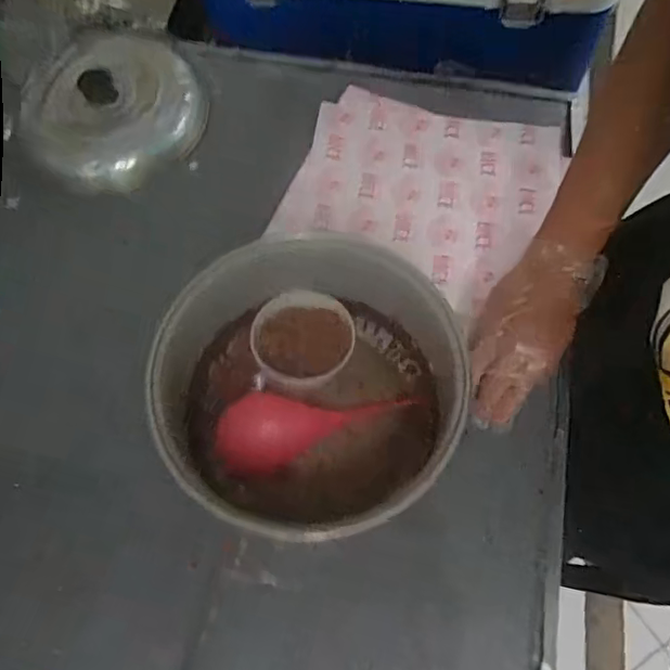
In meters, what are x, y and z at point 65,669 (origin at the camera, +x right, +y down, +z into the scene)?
(-0.210, 0.260, 0.482)

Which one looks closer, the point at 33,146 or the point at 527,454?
the point at 527,454

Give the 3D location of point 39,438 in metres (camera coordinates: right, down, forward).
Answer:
(-0.253, 0.089, 0.530)

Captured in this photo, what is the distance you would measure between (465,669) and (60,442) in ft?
1.258

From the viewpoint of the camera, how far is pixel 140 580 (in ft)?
1.651

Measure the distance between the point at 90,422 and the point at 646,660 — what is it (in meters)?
1.153

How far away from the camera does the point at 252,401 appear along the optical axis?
0.536m

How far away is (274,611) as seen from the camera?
1.664 feet

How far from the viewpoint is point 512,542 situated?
532mm

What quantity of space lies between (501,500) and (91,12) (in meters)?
0.741

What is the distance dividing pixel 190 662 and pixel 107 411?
220 mm

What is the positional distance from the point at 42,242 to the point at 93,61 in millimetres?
212

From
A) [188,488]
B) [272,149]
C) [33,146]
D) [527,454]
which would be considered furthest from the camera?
[272,149]

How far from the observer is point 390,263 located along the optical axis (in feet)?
1.644

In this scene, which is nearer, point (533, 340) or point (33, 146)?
point (533, 340)

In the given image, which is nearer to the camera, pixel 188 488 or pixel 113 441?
pixel 188 488

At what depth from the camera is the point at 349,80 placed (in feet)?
2.456

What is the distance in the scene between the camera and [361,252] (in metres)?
0.503

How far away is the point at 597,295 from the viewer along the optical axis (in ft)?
1.676

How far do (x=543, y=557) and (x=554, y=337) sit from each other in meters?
0.186

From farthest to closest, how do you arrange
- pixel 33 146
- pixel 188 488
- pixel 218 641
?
pixel 33 146
pixel 218 641
pixel 188 488

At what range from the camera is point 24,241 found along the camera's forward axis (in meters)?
0.673

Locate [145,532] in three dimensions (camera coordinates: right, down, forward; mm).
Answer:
(-158, 166, 518)
